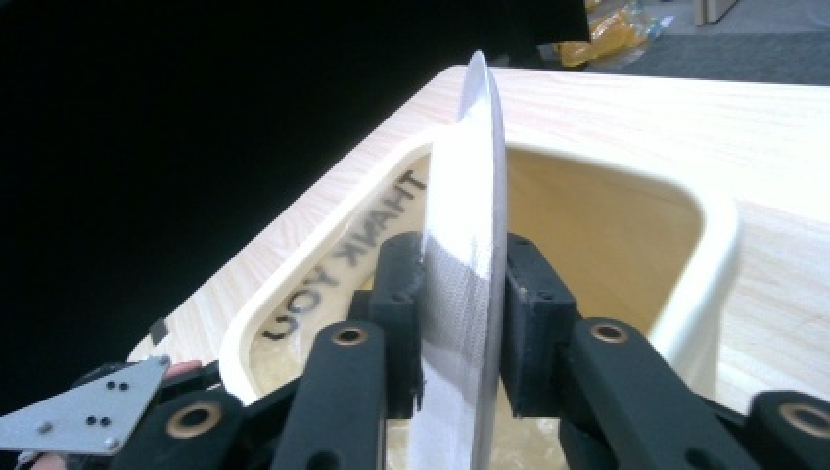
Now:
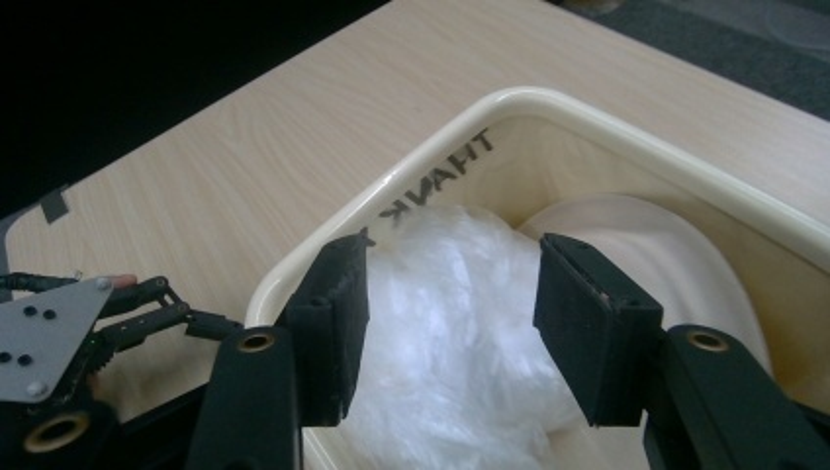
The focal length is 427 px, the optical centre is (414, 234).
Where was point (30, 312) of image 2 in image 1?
[111, 385]
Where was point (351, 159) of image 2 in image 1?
hidden
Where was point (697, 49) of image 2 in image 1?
[741, 64]
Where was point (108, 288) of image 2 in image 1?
[166, 363]
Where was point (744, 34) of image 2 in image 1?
[790, 35]
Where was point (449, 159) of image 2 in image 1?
[384, 202]
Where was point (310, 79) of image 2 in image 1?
[338, 185]
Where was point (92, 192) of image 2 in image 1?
[184, 314]
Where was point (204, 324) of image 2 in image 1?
hidden
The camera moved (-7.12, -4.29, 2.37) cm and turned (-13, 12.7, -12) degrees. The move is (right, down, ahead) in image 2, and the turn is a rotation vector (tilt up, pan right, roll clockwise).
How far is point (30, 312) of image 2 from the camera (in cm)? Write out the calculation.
In image 1: (111, 385)
Lens distortion: small
With the camera's turn undone = (111, 385) rotated by (13, -12.7, 12) degrees = (-64, 216)
Shift in y = 216 - 312 = -96 px
Pixels from centre = 216 - 234 = -18 px
Depth = (focal length * move down - pixels from centre * move ahead) / shift = (427 * (-4.29) - (-18) * 2.37) / (-96) = (-1831.83 - (-42.66)) / (-96) = -1789.17 / (-96) = 18.6 cm
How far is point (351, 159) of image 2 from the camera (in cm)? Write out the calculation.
In image 1: hidden, so can't triangulate
Estimated depth ~ 38.9 cm
